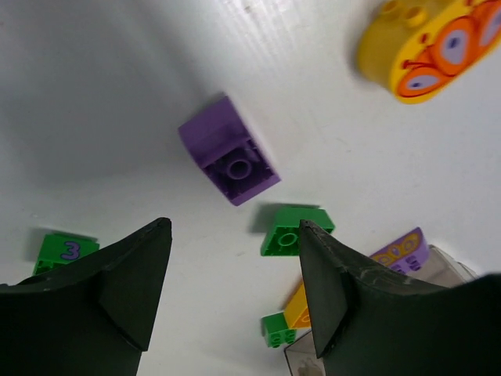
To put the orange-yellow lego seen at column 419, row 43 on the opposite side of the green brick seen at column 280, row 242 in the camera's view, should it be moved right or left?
left
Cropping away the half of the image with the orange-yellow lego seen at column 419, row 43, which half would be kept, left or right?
left
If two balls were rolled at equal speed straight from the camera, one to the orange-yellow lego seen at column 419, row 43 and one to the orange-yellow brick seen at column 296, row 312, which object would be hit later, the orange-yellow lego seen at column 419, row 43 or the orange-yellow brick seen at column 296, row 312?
the orange-yellow brick
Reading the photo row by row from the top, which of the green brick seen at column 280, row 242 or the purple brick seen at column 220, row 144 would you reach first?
the purple brick
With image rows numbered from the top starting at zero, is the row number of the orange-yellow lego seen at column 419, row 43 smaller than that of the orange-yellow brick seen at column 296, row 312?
yes
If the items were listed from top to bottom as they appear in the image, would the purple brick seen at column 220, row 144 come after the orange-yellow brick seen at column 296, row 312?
no
